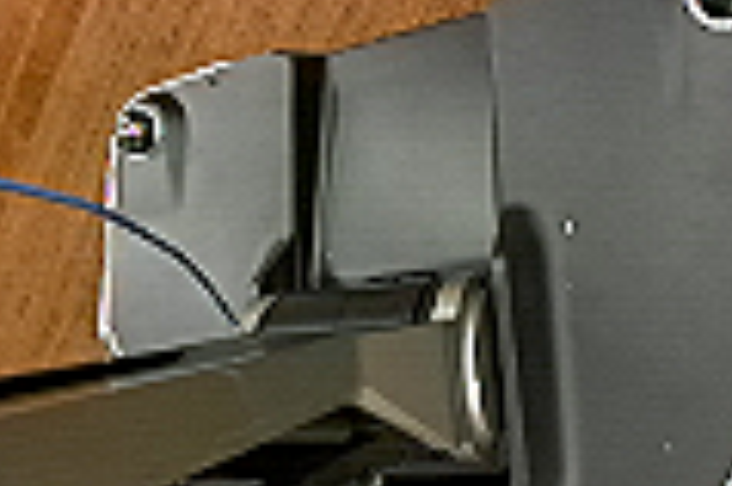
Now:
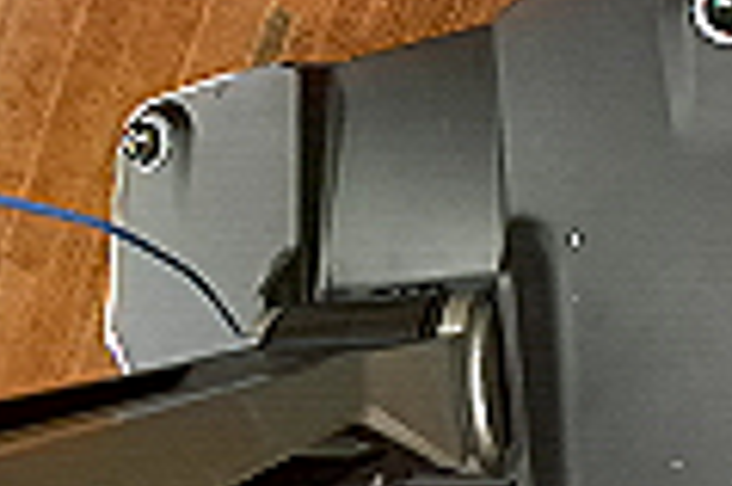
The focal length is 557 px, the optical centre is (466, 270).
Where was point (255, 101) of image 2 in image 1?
[249, 90]
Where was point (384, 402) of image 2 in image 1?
[377, 384]
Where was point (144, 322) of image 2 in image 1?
[138, 310]
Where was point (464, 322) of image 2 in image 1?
[458, 306]
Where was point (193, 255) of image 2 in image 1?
[188, 244]
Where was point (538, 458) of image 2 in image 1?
[531, 443]
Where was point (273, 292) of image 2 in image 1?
[267, 279]
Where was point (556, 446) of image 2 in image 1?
[551, 430]
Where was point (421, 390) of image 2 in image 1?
[417, 376]
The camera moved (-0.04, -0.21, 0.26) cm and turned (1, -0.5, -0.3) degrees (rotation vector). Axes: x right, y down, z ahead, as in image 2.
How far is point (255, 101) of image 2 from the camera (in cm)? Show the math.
In image 1: (249, 90)
Lens distortion: small
Corrected for the turn = (249, 90) rotated by (-1, 0.5, 0.3) degrees = (257, 100)
Shift in x = 257 - 255 = 2 px, too small to triangulate
Estimated depth ≈ 52.8 cm
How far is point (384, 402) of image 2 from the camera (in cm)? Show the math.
In image 1: (377, 384)
Lens distortion: small
Corrected for the turn = (377, 384) rotated by (-1, 0.5, 0.3) degrees = (381, 394)
Shift in y = 394 - 402 = -8 px, too small to triangulate
Estimated depth ≈ 26.7 cm
